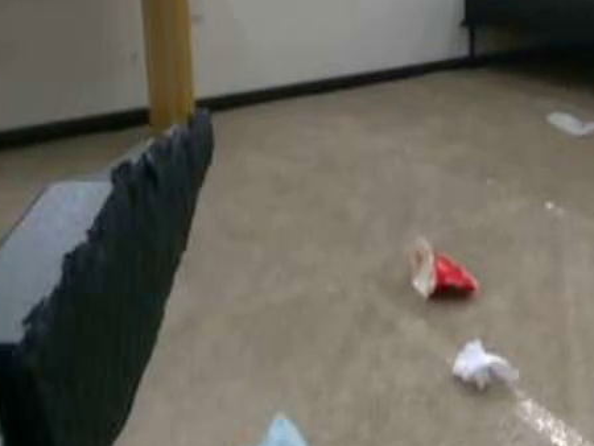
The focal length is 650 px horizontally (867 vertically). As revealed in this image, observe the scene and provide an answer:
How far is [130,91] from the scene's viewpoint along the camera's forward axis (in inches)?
96.71

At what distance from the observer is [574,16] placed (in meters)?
2.546

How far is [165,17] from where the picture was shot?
213.6 centimetres

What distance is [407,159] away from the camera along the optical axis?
1980 millimetres

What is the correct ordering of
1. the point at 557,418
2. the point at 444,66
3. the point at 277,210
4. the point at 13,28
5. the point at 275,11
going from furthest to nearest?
the point at 444,66
the point at 275,11
the point at 13,28
the point at 277,210
the point at 557,418

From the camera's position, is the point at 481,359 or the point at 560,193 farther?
the point at 560,193

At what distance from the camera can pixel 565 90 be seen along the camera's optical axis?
2626mm

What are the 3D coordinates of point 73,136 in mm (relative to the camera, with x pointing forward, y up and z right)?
(2384, 231, -741)

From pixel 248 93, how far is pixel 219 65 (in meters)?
0.146

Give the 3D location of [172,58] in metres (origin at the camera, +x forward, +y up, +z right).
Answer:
(2.122, 0.395, -0.379)

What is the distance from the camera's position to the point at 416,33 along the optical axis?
9.762 feet

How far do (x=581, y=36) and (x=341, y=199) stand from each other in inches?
57.77

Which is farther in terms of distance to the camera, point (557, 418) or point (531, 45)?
point (531, 45)

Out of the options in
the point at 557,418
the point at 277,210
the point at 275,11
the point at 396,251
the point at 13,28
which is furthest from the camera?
the point at 275,11

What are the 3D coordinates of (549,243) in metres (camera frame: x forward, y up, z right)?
(1.383, -0.038, 0.569)

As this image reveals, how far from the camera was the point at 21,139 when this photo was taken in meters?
2.320

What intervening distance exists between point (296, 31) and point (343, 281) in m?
1.531

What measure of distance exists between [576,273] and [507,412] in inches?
17.29

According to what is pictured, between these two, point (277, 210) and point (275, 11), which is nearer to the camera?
point (277, 210)

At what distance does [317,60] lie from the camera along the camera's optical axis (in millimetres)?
2751

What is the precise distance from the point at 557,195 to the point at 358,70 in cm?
139.3

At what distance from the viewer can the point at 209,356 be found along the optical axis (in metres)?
1.141

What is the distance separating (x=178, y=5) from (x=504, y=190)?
1.073 m
